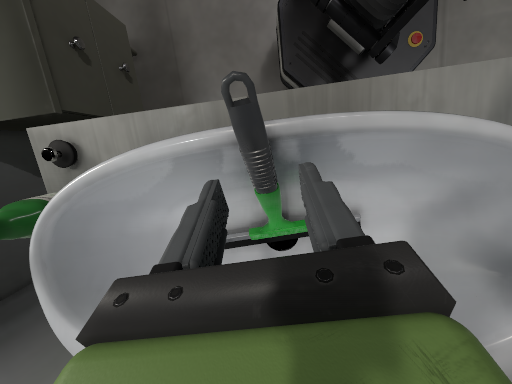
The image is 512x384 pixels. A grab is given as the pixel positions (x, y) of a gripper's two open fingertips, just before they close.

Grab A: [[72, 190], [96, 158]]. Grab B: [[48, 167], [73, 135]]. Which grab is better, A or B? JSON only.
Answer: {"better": "B", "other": "misses"}

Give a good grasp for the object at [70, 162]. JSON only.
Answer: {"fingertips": [[58, 132], [68, 174]]}

